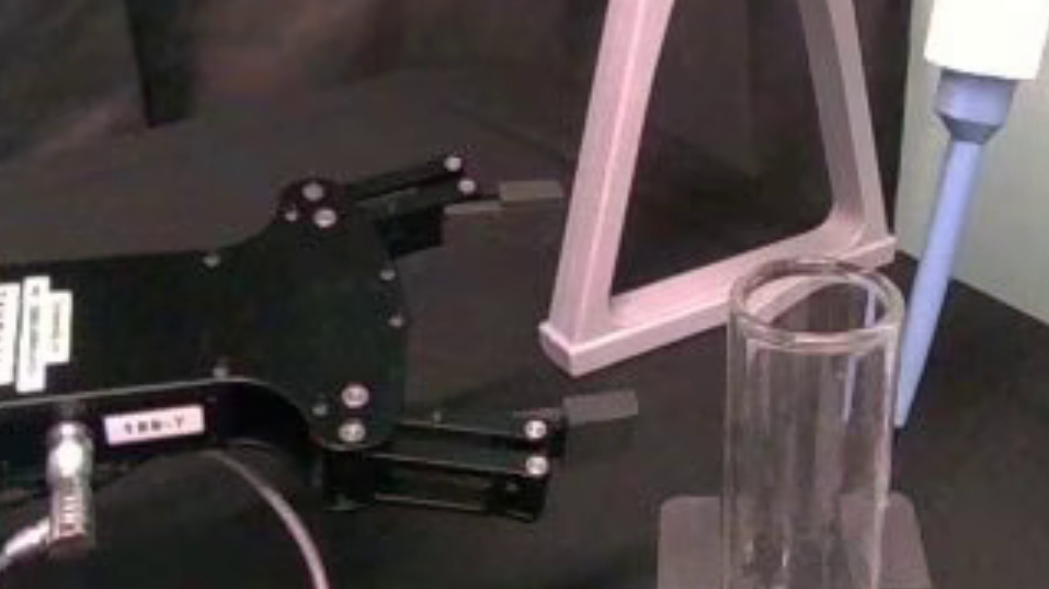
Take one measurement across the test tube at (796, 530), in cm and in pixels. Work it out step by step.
True size ≈ 1.6 cm
Opposite edges: (724, 527), (878, 534)
Size in the image = √((878 − 724)² + (534 − 527)²) = 154 px
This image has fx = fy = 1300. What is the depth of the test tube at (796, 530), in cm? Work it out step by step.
Distance = focal length × true size / size in the image = 1300 × 1.6 / 154 = 13.5 cm
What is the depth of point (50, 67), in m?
0.681
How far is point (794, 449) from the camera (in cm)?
13.0
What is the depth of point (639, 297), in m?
0.530
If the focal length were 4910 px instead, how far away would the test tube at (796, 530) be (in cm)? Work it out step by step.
Distance = focal length × true size / size in the image = 4910 × 1.6 / 154 = 51.0 cm
